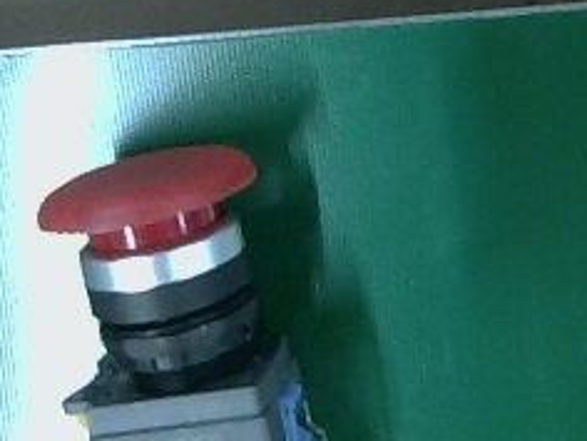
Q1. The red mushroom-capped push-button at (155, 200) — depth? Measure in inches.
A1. 8.0 in

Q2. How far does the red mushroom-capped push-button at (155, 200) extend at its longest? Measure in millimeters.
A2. 39 mm

